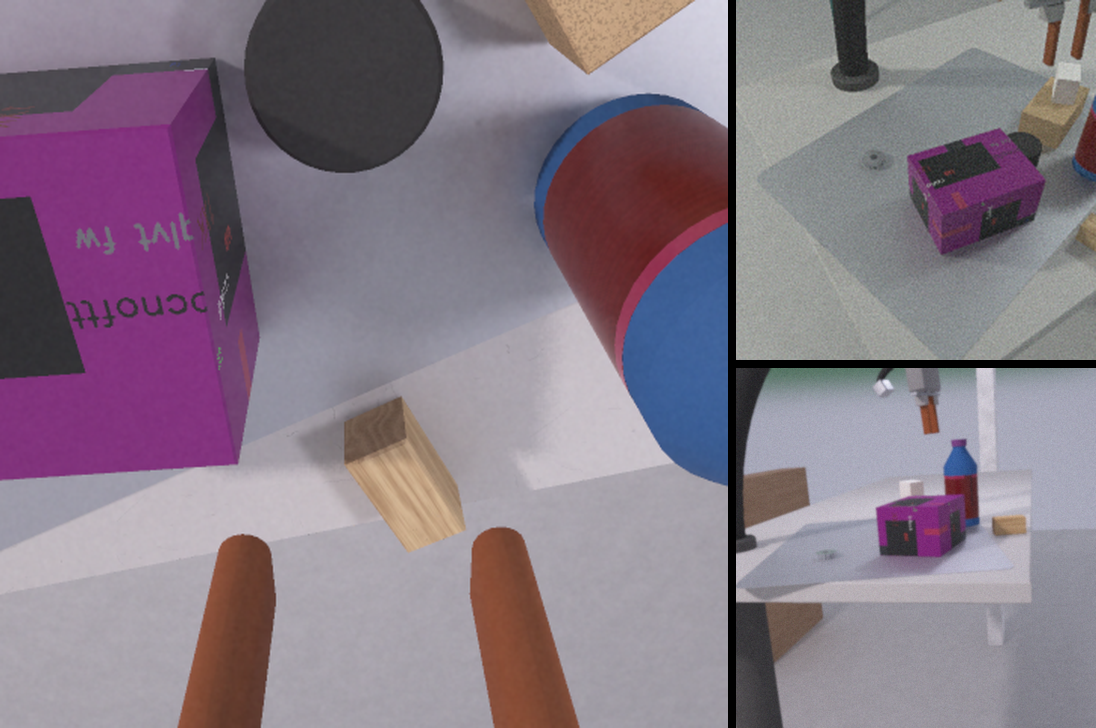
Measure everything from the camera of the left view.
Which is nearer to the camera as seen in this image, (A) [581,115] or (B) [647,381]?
(B) [647,381]

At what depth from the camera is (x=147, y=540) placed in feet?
1.176

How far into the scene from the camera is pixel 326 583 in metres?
1.654

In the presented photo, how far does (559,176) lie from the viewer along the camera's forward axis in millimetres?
248

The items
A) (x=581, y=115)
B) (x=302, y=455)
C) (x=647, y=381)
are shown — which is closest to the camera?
(x=647, y=381)

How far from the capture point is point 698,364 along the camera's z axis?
16.0 cm

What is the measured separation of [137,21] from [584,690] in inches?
78.19

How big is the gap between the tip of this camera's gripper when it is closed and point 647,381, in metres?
0.094

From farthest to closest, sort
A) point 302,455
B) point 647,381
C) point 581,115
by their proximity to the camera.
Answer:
point 302,455, point 581,115, point 647,381

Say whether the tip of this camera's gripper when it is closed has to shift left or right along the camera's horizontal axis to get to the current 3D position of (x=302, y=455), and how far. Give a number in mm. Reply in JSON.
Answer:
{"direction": "left", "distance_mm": 28}

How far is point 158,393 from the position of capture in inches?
8.59

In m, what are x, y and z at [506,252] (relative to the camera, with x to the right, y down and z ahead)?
(0.052, -0.041, 0.283)

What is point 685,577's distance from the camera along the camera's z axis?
167.5cm

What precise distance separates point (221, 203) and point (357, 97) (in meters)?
0.053

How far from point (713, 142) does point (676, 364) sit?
7.9cm

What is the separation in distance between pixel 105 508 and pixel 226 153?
0.181 m

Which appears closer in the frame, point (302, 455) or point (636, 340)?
point (636, 340)

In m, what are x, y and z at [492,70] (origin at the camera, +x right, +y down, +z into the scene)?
(0.042, -0.095, 0.248)

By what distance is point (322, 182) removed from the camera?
0.874 feet

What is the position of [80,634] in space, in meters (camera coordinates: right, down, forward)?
(-0.640, 0.613, 1.723)

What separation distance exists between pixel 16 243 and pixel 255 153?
0.094 meters

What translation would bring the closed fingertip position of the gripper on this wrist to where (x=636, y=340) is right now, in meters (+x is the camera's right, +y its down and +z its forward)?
(0.062, -0.035, 0.071)

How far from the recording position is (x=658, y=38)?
0.244m

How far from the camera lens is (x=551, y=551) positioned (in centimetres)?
162.0

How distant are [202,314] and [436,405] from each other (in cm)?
14.1
